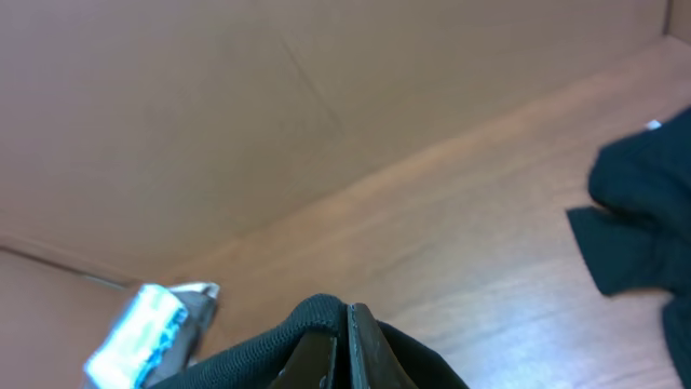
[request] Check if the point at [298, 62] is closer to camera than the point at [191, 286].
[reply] yep
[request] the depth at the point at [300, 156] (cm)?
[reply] The depth is 81.0cm.
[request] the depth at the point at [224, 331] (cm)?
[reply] 81.7cm or so.
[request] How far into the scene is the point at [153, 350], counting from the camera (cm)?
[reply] It's 75.8cm away.
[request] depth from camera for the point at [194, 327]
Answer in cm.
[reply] 81.0cm or so.
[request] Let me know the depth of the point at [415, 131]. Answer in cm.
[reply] Roughly 80.3cm.
